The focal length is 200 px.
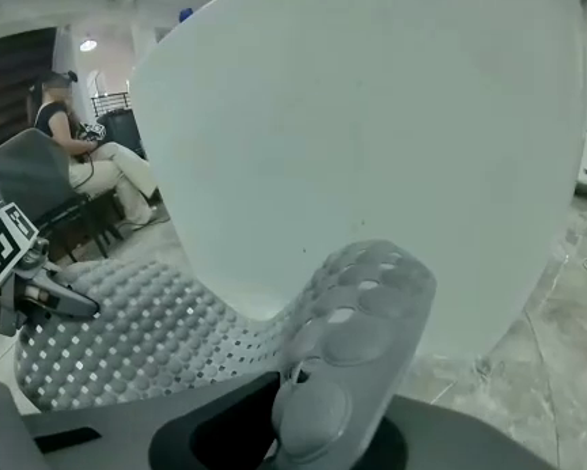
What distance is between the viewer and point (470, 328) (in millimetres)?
240

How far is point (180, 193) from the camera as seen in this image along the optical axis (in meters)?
0.399

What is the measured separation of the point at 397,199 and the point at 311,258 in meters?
0.156

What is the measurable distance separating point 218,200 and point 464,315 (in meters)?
0.445

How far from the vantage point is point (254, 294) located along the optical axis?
0.437m

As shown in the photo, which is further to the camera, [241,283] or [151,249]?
[151,249]

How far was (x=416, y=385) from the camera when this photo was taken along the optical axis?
9.48 inches

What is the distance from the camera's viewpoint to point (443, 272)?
0.774ft

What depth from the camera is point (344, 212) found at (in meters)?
0.269

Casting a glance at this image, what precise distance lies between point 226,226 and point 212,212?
3.8 centimetres

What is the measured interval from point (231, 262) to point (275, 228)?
0.154m

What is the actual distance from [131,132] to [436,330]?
330.3cm

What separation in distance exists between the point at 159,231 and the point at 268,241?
1.058 meters

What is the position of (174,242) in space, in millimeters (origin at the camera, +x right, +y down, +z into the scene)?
(-567, 22, 900)

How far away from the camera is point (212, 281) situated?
497 mm

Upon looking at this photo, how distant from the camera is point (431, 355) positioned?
27.8 centimetres

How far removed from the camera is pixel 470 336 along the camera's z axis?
244 millimetres

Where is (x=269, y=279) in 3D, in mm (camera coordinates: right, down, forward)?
(-46, 86, 391)

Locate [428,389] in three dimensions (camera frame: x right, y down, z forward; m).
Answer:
(0.214, 0.228, 0.229)
